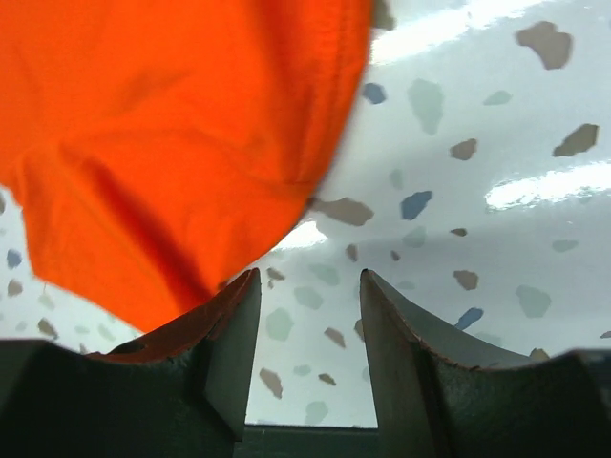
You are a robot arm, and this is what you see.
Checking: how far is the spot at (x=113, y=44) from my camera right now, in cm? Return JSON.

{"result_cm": 17.5}

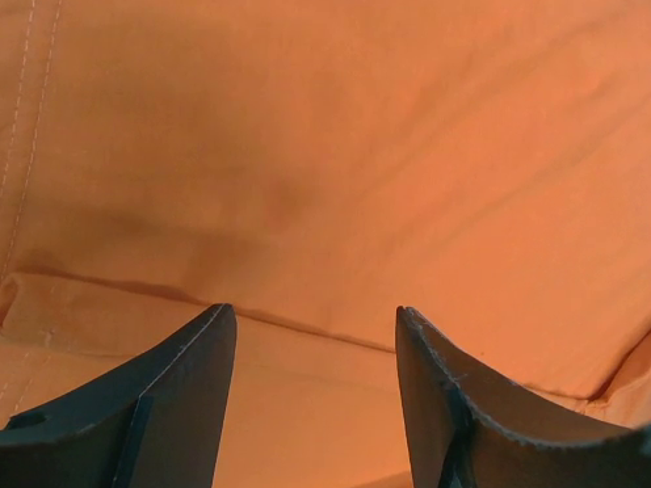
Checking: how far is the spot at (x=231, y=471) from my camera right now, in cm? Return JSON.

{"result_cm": 22.8}

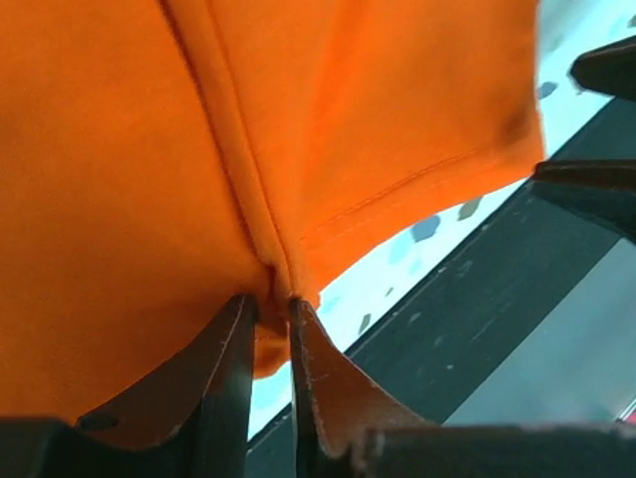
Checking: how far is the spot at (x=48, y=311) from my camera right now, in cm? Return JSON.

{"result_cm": 11.5}

